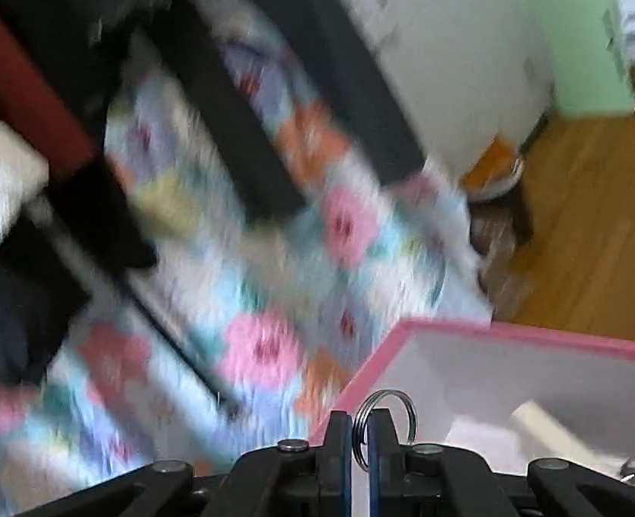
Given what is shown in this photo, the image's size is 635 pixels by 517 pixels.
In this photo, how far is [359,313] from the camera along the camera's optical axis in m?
1.16

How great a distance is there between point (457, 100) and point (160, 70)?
1.23 meters

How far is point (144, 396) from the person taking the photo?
907mm

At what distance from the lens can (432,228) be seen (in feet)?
4.08

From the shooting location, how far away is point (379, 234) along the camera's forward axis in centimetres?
116.4

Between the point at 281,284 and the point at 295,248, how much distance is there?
0.10 meters

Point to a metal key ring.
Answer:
(387, 413)

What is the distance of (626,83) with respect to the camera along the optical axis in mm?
1965

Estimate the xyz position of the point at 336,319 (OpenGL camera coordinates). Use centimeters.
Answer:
(3.8, -12.1, -112.0)

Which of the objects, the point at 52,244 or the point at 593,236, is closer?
the point at 52,244

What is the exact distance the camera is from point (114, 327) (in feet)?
2.89

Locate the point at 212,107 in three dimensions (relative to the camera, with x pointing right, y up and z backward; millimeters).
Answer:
(-186, 267, -970)

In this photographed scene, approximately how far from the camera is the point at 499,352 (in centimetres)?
31.2

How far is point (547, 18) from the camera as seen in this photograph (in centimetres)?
205.1

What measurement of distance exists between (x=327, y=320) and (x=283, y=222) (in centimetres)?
20.9

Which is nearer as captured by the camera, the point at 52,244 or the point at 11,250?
the point at 11,250

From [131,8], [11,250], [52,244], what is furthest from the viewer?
[131,8]

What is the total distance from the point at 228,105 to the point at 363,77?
254 mm
